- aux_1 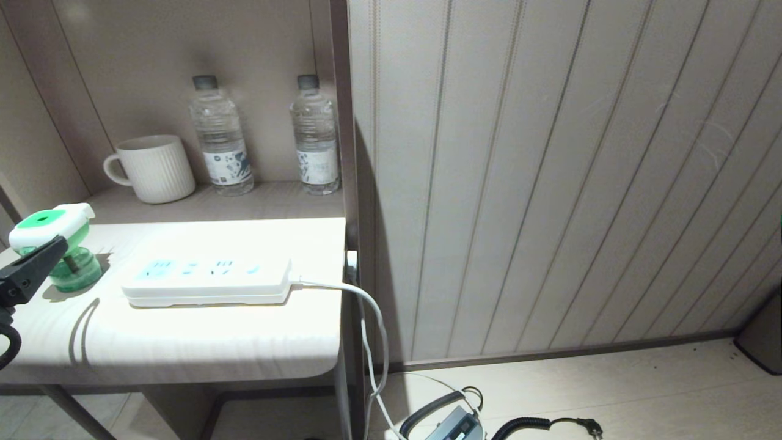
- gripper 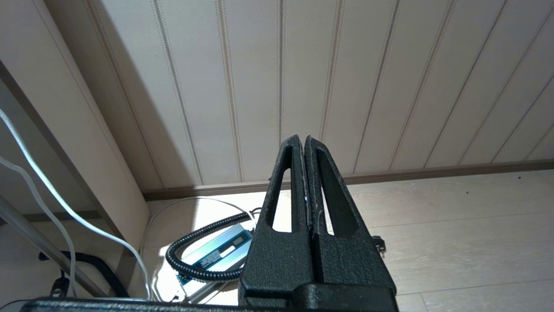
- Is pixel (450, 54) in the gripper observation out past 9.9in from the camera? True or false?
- True
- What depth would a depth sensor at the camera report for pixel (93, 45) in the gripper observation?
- 22.8in
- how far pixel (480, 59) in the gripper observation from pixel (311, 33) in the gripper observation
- 15.3in
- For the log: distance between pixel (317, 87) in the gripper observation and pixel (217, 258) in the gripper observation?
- 19.3in
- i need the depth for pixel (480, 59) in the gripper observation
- 24.8in
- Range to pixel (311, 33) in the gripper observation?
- 22.6in
